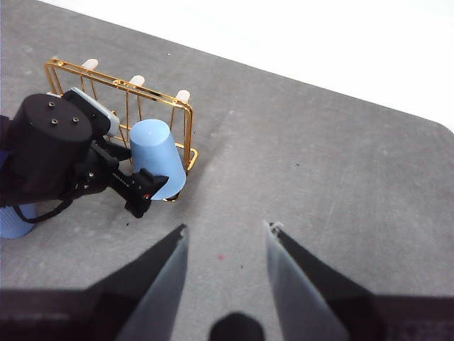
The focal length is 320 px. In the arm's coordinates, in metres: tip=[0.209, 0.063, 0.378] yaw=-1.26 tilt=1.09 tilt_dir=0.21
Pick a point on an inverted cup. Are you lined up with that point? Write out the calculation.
Inverted cup: at (157, 163)
Spot straight below the gripper: below the image
Offset right in the image ≈ -0.062 m
Offset up in the image ≈ 0.232 m
Image right, in the arm's axes = (cos(yaw), sin(yaw)) = (cos(-1.26), sin(-1.26)) = (0.306, -0.952)
Image up, in the arm's axes = (-sin(yaw), cos(yaw)) = (0.952, 0.306)
Move = offset right * image right + offset up * image up = -0.062 * (0.306, -0.952) + 0.232 * (0.952, 0.306) = (0.202, 0.130) m
New position = tip + move = (0.209, 0.063) + (0.202, 0.130) = (0.411, 0.193) m
Distance to move = sqrt(0.202^2 + 0.130^2) = 0.240 m
Lined up (within 0.02 m)? 0.240 >= 0.02, so no
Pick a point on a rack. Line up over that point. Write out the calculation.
Rack: at (121, 83)
Spot straight below the gripper: below the image
Offset right in the image ≈ -0.128 m
Offset up in the image ≈ 0.326 m
Image right, in the arm's axes = (cos(yaw), sin(yaw)) = (cos(-1.26), sin(-1.26)) = (0.306, -0.952)
Image up, in the arm's axes = (-sin(yaw), cos(yaw)) = (0.952, 0.306)
Move = offset right * image right + offset up * image up = -0.128 * (0.306, -0.952) + 0.326 * (0.952, 0.306) = (0.271, 0.222) m
New position = tip + move = (0.209, 0.063) + (0.271, 0.222) = (0.480, 0.285) m
Distance to move = sqrt(0.271^2 + 0.222^2) = 0.350 m
Lined up to begin with (within 0.02 m)? 0.350 >= 0.02, so no
